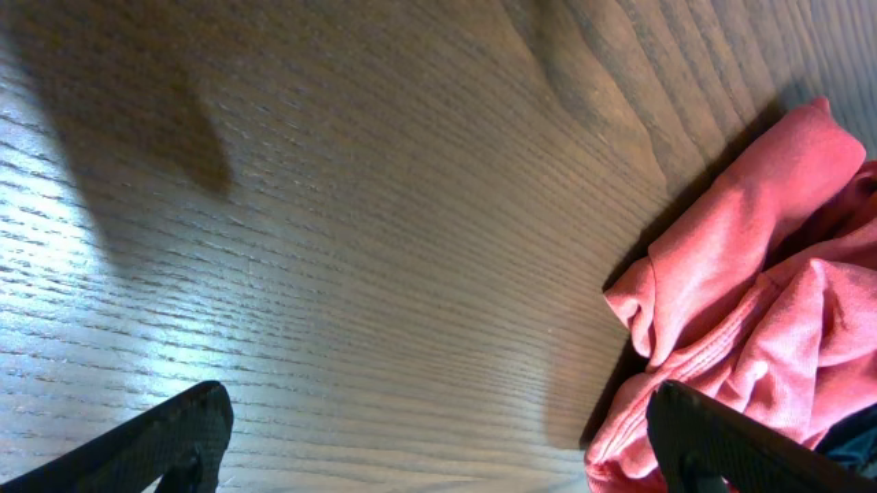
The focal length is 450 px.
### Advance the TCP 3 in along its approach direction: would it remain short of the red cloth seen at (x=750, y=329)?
yes

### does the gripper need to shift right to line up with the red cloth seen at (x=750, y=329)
yes

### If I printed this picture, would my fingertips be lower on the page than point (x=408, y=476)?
no

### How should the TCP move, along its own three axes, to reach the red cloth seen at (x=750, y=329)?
right: 6.2 in, down: 2.5 in, forward: 4.4 in

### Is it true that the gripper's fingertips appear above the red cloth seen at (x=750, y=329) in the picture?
no

